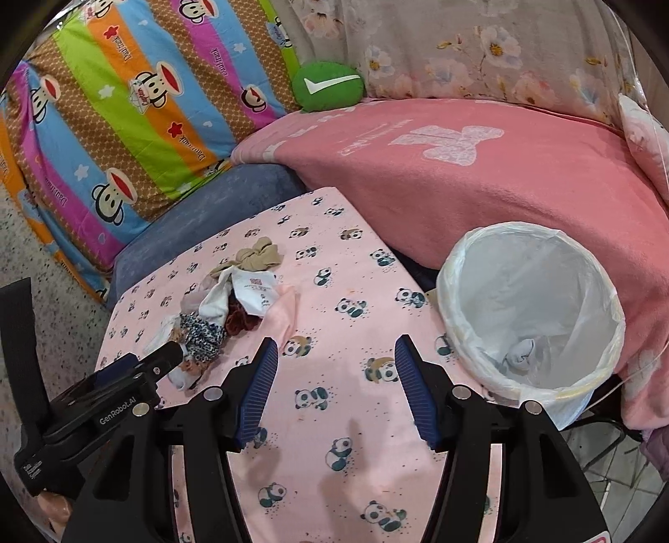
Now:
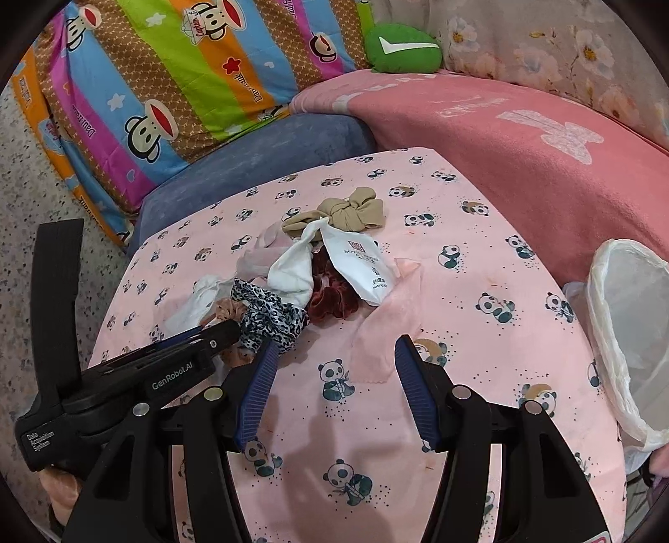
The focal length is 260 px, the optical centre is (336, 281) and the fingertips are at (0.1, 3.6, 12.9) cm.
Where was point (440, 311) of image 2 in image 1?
[309, 316]
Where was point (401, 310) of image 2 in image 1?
[275, 318]
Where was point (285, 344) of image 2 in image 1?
[213, 350]
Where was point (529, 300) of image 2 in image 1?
[380, 297]
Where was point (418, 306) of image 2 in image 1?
[289, 315]
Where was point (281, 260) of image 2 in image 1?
[207, 298]
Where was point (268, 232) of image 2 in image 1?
[205, 279]
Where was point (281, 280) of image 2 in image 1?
[206, 310]
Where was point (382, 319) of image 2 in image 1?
[266, 326]
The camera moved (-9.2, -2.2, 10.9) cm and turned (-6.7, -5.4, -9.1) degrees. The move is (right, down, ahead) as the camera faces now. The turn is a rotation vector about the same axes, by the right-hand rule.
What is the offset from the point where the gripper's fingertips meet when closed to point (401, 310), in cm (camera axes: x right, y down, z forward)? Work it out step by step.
Match in image 1: (275, 318)
Lens distortion: small
Without the rotation = (275, 318) rotated by (6.7, 5.4, 9.1) degrees = (298, 279)
Parallax in x = 298 − 401 = -103 px
Pixels from centre = 298 − 336 = -38 px
Depth = (focal length × move right − pixels from centre × move ahead) ÷ parallax = (260 × (-9.2) − (-38) × 10.9) ÷ (-103) = (-2392 − (-414.2)) ÷ (-103) = -1977.8 ÷ (-103) = 19.2 cm
Right of the camera ≈ 5.0 cm
Down from the camera ≈ 2.2 cm
From the fingertips = (right, down, depth) − fingertips = (5.0, 2.2, 19.2) − (0.1, 3.6, 12.9) = (4.9, -1.4, 6.3) cm
Would the fingertips close on that exact spot? no
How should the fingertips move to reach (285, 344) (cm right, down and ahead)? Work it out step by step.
Match in image 1: (213, 350)
Lens distortion: too large to triangulate
Depth ≈ 18.7 cm
Right of the camera ≈ -3.8 cm
Down from the camera ≈ 4.7 cm
From the fingertips = (right, down, depth) − fingertips = (-3.8, 4.7, 18.7) − (0.1, 3.6, 12.9) = (-3.9, 1.1, 5.8) cm
Would the fingertips close on that exact spot? no
